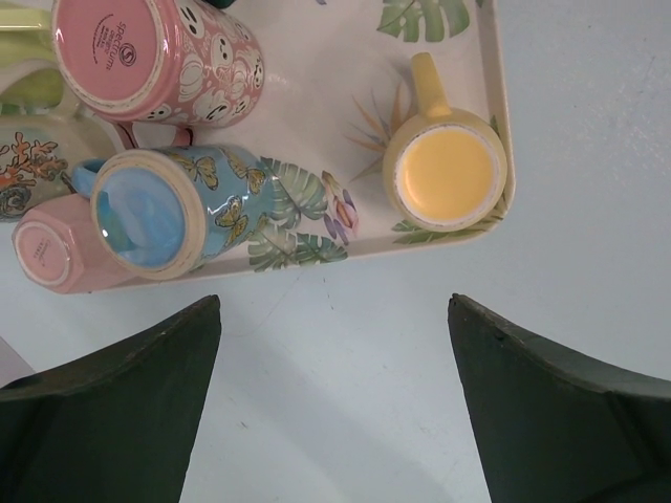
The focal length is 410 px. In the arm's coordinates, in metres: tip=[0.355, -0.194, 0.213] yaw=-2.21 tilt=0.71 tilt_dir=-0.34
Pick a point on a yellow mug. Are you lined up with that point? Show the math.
Yellow mug: at (446, 162)
Going straight down, the gripper lands at: (396, 226)
Offset right in the image ~ 0.038 m
Offset up in the image ~ 0.049 m
Image right, in the arm's axes = (cos(yaw), sin(yaw)) = (cos(-2.21), sin(-2.21)) = (-0.597, -0.803)
Image up, in the arm's axes = (-sin(yaw), cos(yaw)) = (0.803, -0.597)
Move = offset right * image right + offset up * image up = 0.038 * (-0.597, -0.803) + 0.049 * (0.803, -0.597) = (0.017, -0.060) m
Goal = tip + move = (0.355, -0.194) + (0.017, -0.060) = (0.372, -0.254) m
Length of the move = sqrt(0.017**2 + (-0.060)**2) = 0.062 m
Lined up (within 0.02 m)? 0.062 >= 0.02, so no
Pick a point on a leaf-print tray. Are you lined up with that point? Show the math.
Leaf-print tray: at (337, 99)
Going straight down, the gripper lands at: (396, 226)
Offset right in the image ~ -0.047 m
Offset up in the image ~ 0.100 m
Image right, in the arm's axes = (cos(yaw), sin(yaw)) = (cos(-2.21), sin(-2.21)) = (-0.597, -0.803)
Image up, in the arm's axes = (-sin(yaw), cos(yaw)) = (0.803, -0.597)
Move = offset right * image right + offset up * image up = -0.047 * (-0.597, -0.803) + 0.100 * (0.803, -0.597) = (0.108, -0.022) m
Goal = tip + move = (0.355, -0.194) + (0.108, -0.022) = (0.463, -0.216) m
Length of the move = sqrt(0.108**2 + (-0.022)**2) = 0.110 m
Lined up (within 0.02 m)? 0.110 >= 0.02, so no
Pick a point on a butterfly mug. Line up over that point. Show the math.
Butterfly mug: at (173, 206)
Going straight down, the gripper lands at: (396, 226)
Offset right in the image ~ -0.120 m
Offset up in the image ~ 0.026 m
Image right, in the arm's axes = (cos(yaw), sin(yaw)) = (cos(-2.21), sin(-2.21)) = (-0.597, -0.803)
Image up, in the arm's axes = (-sin(yaw), cos(yaw)) = (0.803, -0.597)
Move = offset right * image right + offset up * image up = -0.120 * (-0.597, -0.803) + 0.026 * (0.803, -0.597) = (0.093, 0.081) m
Goal = tip + move = (0.355, -0.194) + (0.093, 0.081) = (0.448, -0.113) m
Length of the move = sqrt(0.093**2 + 0.081**2) = 0.123 m
Lined up to begin with (within 0.02 m)? 0.123 >= 0.02, so no
